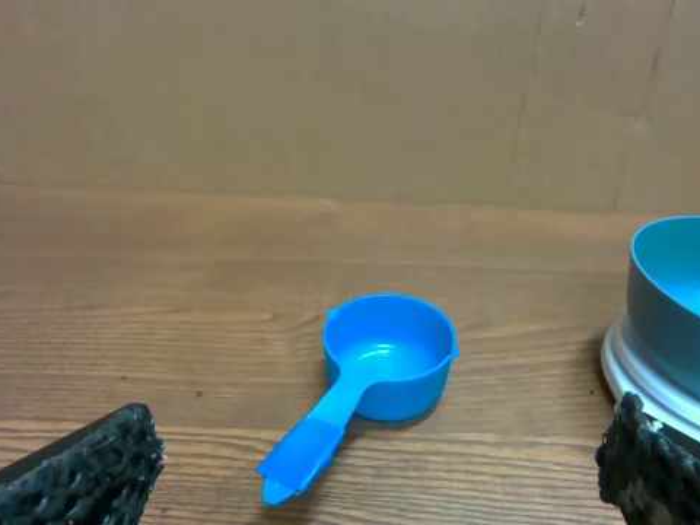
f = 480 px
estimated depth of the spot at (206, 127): 60.1 cm
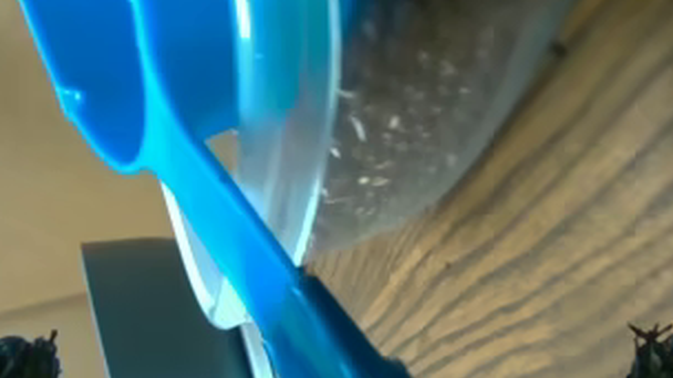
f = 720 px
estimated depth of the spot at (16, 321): 120.0 cm
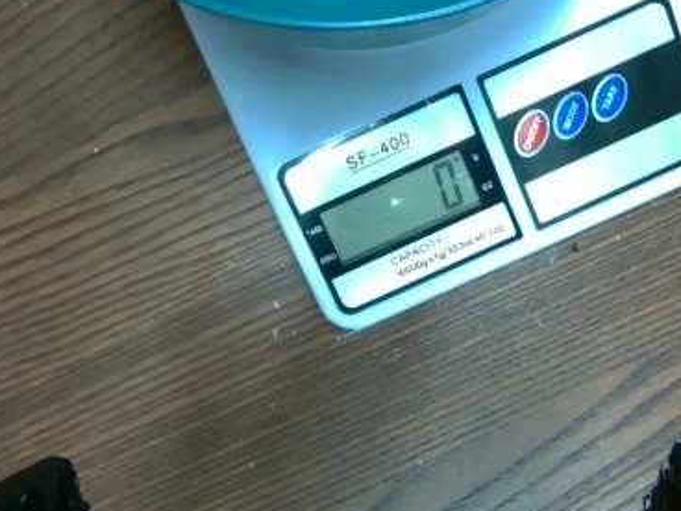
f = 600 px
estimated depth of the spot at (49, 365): 23.1 cm
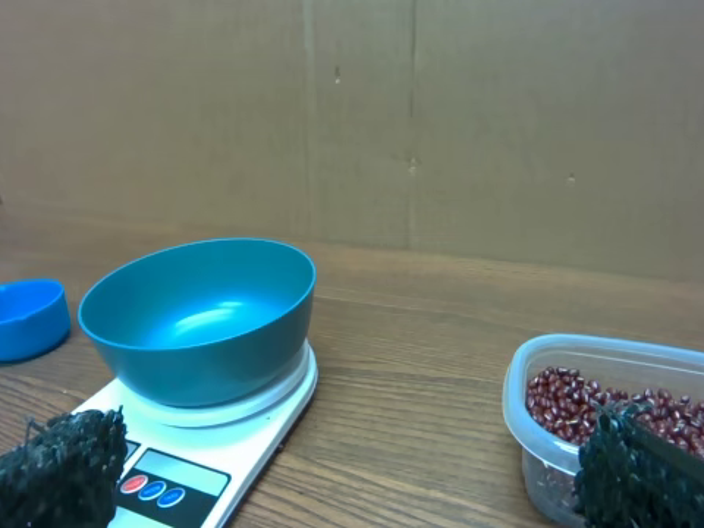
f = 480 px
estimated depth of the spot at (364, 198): 65.6 cm
